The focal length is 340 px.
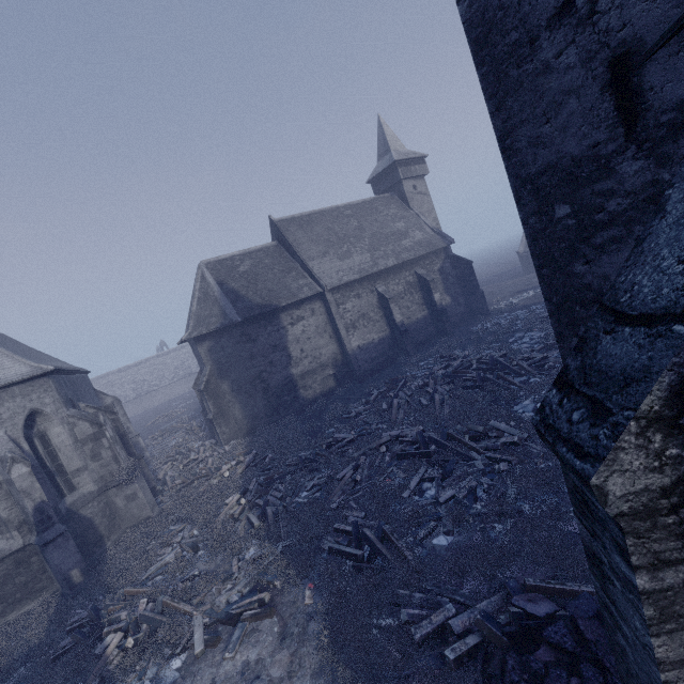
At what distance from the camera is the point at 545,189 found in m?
4.40

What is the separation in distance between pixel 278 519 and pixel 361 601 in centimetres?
503

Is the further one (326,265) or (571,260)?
(326,265)

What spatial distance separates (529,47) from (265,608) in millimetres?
11049

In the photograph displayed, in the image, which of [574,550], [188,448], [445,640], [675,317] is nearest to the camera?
[675,317]

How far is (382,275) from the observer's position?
25.8 metres

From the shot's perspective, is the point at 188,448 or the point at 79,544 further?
the point at 188,448

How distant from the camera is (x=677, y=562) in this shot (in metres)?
1.57

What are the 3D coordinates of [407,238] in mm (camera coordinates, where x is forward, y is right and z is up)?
(28562, 5489, 8613)

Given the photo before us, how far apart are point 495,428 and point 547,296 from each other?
7.45 m

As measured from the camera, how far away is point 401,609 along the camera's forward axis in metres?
6.31

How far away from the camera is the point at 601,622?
16.2 feet

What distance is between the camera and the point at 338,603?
7270 millimetres

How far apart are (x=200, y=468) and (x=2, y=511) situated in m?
7.67

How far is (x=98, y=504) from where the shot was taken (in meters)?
13.9

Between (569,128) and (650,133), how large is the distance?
79 centimetres

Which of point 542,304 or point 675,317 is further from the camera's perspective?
point 542,304

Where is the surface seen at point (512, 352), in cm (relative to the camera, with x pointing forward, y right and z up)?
(1736, 865, -52)

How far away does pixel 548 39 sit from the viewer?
384 centimetres

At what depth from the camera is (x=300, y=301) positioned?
23.0 metres

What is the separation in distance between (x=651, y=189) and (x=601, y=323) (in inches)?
114

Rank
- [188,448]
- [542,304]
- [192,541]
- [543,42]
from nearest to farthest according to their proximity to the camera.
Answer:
[543,42] < [192,541] < [188,448] < [542,304]

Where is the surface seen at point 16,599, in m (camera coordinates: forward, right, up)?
(11.41, -10.86, -8.58)
